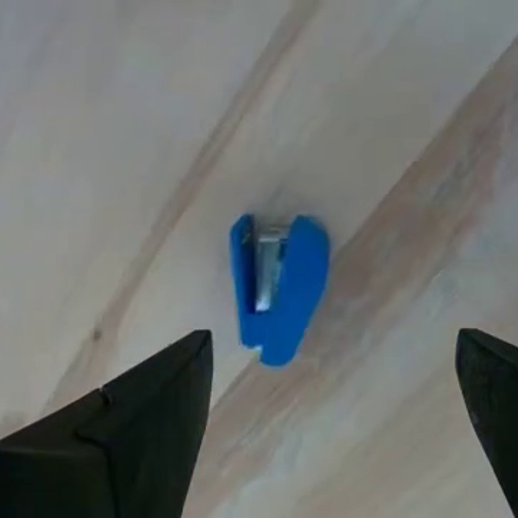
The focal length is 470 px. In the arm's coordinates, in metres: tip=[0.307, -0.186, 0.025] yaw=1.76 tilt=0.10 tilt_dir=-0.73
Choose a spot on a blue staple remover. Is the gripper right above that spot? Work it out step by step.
Blue staple remover: pixel (279, 285)
Spot straight below the gripper: (333, 279)
Gap right in the image ~ -0.015 m
Gap up in the image ~ 0.003 m
Image right, in the arm's axes = (cos(yaw), sin(yaw)) = (cos(1.76), sin(1.76)) = (-0.188, 0.982)
Image up, in the arm's axes = (-sin(yaw), cos(yaw)) = (-0.982, -0.188)
Move = gap right * image right + gap up * image up = -0.015 * (-0.188, 0.982) + 0.003 * (-0.982, -0.188) = (0.000, -0.015) m
New position = tip + move = (0.307, -0.186) + (0.000, -0.015) = (0.307, -0.201) m
Length of the move = sqrt(0.000**2 + (-0.015)**2) = 0.015 m
Lined up (within 0.02 m)? 0.015 < 0.02, so yes
